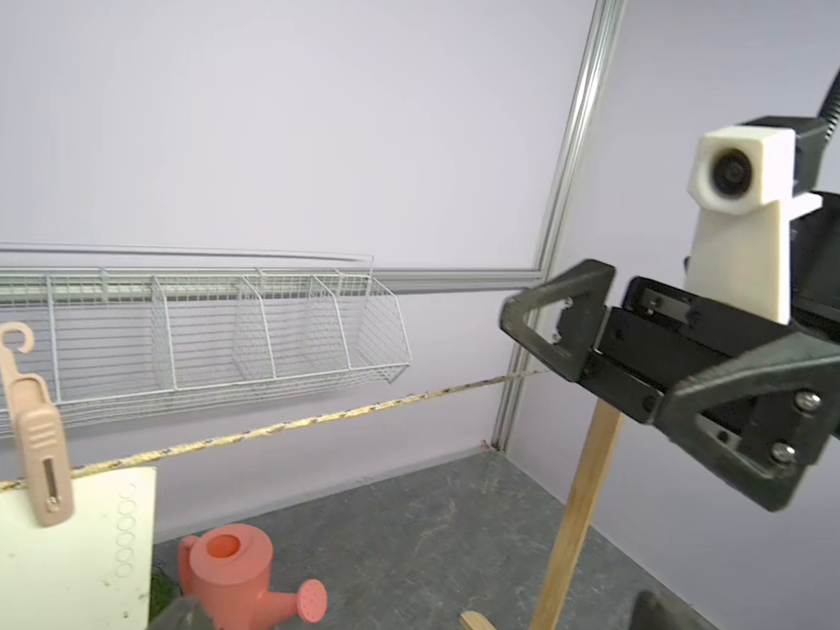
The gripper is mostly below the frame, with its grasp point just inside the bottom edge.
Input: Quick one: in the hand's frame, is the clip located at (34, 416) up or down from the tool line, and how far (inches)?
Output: 1.0 in down
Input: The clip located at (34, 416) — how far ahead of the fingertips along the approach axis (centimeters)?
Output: 10.0 cm
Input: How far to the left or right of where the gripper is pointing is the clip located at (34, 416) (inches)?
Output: 5.8 in left
